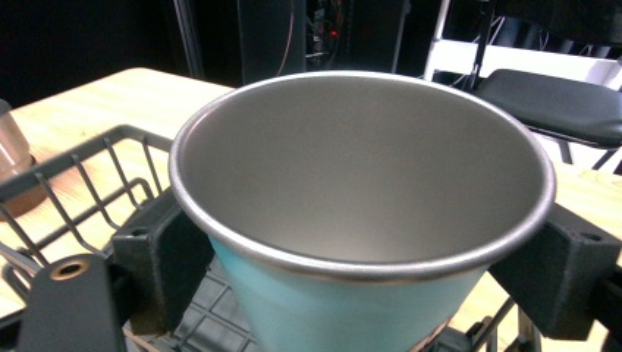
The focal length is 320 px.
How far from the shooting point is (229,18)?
1.318 metres

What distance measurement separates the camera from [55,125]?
405 millimetres

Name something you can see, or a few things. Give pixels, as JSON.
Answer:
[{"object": "metal cup", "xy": [360, 213]}]

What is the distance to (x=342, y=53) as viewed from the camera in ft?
6.734

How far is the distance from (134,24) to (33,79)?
1.513 feet

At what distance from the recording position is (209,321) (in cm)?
17.9

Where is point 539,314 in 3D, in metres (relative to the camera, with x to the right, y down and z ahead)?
(0.050, 0.030, 0.069)

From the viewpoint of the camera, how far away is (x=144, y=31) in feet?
4.411

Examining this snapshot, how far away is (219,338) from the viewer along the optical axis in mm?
173

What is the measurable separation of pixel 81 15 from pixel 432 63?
150.7 centimetres

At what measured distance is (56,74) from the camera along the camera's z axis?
41.44 inches

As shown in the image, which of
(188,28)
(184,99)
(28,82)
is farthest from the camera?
(188,28)

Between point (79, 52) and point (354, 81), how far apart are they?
135.8cm

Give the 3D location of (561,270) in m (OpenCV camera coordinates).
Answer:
(0.050, 0.019, 0.063)

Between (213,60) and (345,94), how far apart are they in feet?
5.111

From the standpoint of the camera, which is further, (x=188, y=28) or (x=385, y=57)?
(x=385, y=57)

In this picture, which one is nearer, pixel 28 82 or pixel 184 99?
pixel 184 99

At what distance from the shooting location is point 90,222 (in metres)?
0.272
